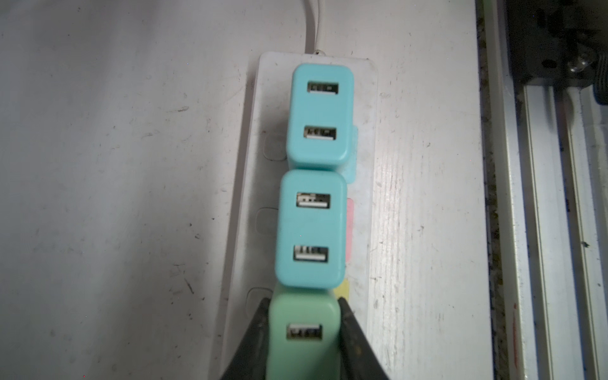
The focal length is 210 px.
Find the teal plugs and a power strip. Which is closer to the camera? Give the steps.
Teal plugs: at (317, 114), depth: about 8.8 cm
Power strip: at (360, 184), depth: about 14.6 cm
Depths: 8.8 < 14.6
Answer: teal plugs
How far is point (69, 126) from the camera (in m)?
0.162
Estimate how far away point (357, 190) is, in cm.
14.5
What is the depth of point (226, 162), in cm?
15.8
